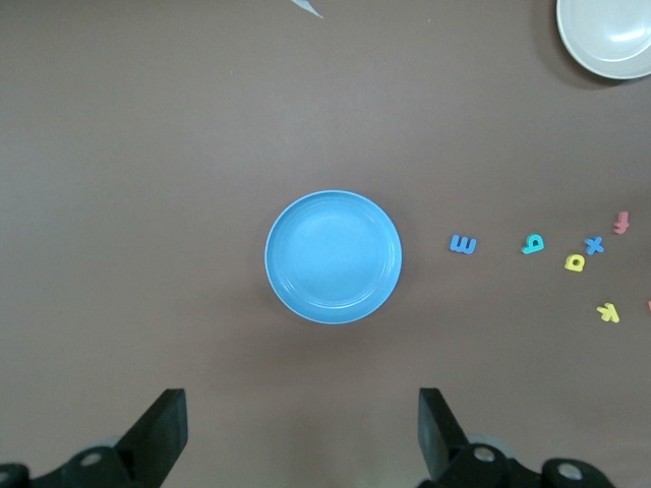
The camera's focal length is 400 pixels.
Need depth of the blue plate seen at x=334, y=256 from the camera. about 586 millimeters
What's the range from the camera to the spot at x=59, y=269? about 593 millimeters
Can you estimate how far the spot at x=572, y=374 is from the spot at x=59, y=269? about 815 millimeters
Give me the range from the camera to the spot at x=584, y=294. about 602 millimeters
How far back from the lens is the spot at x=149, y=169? about 569 millimeters
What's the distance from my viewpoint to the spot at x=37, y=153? about 565 millimeters
